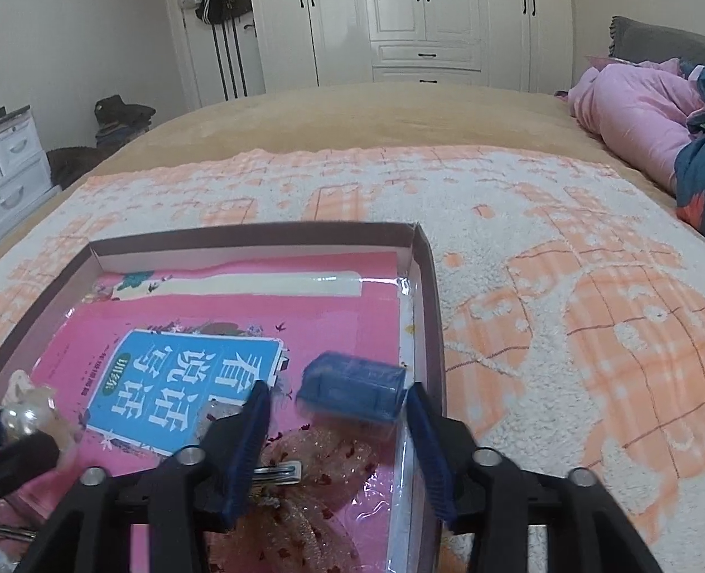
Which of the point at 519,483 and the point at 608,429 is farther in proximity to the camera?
the point at 608,429

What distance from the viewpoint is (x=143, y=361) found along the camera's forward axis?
0.606 ft

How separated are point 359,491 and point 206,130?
3.076ft

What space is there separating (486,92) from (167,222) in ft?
4.178

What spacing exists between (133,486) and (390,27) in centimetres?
261.2

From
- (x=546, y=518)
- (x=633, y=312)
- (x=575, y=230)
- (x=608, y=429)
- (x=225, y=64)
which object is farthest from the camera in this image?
(x=225, y=64)

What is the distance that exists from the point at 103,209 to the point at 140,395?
406 mm

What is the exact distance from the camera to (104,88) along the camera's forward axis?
1612 millimetres

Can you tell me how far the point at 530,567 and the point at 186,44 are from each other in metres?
3.613

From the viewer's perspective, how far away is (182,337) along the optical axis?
202 millimetres

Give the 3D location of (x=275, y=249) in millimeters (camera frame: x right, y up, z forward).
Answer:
(-56, 27, 245)

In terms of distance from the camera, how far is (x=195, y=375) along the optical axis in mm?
177

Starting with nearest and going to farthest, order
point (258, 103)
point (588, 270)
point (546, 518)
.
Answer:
point (546, 518) → point (588, 270) → point (258, 103)

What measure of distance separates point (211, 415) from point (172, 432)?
0.036m

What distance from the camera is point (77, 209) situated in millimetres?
445

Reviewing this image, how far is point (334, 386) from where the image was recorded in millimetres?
139

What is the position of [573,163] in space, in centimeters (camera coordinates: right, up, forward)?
(35.7, 20.3, 44.3)

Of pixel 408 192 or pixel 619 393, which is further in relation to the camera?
pixel 408 192

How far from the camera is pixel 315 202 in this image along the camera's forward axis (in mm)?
328

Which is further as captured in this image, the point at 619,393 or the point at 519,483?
the point at 619,393

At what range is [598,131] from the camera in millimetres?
612

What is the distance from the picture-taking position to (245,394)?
167 millimetres

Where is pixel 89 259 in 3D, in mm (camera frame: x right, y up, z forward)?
(-249, 30, 256)
